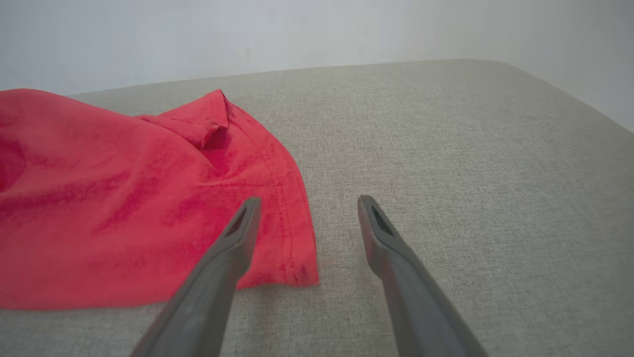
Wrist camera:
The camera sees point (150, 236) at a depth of 14.4 cm.
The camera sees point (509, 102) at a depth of 25.8 cm.
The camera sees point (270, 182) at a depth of 16.9 cm.
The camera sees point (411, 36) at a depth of 51.8 cm.
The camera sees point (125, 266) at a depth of 13.6 cm.
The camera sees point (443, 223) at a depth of 15.2 cm.
